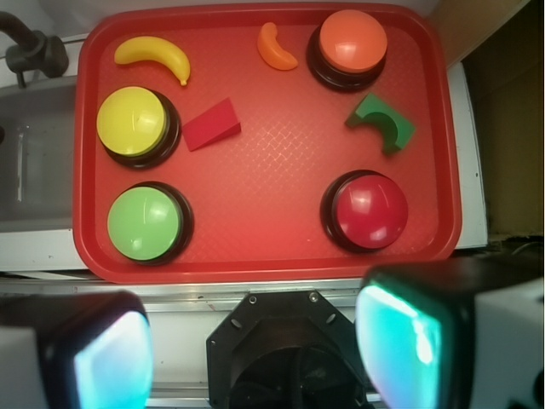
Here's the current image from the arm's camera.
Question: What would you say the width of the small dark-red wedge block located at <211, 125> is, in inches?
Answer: ~1.3in

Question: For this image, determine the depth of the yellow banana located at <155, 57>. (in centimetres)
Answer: ~30.1cm

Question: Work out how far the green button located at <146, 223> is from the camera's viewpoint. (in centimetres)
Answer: ~26.7cm

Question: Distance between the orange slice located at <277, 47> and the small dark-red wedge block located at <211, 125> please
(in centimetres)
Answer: ~11.5cm

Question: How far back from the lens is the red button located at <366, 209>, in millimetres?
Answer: ~276mm

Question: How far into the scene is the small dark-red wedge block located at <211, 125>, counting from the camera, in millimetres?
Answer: ~296mm

